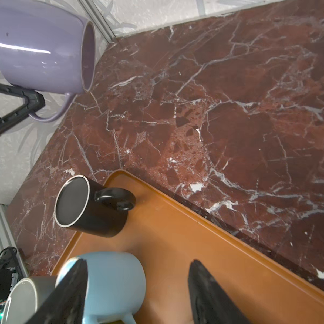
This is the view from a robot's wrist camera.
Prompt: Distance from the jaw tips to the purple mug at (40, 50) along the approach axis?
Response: 5.9 inches

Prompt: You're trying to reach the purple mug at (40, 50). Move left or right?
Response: Left

